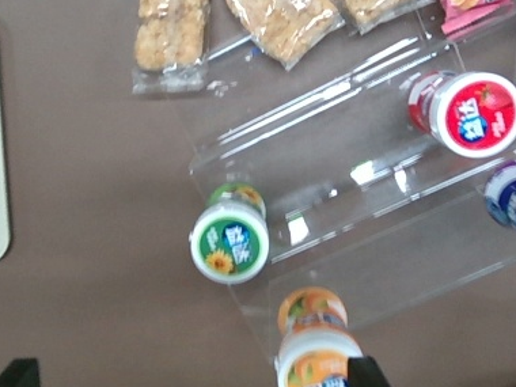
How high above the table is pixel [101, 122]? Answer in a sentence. Measured up from the table, pixel [101, 122] is at 0.000 m.
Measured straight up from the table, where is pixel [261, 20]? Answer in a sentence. Measured up from the table, pixel [261, 20] is at 0.034 m.
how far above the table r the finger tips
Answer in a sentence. To bring its tips level with the table, the hand must descend 0.380 m.
